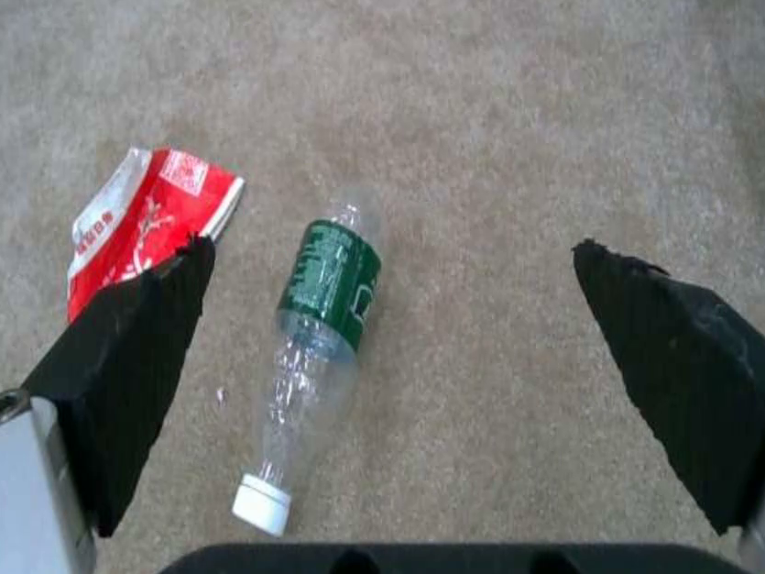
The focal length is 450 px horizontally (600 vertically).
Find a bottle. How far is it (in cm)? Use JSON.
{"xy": [328, 295], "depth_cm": 28.6}
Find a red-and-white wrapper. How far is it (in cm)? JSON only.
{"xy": [163, 196], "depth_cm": 38.7}
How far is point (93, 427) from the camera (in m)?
0.073
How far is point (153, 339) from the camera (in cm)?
9.3
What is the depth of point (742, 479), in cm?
7.5
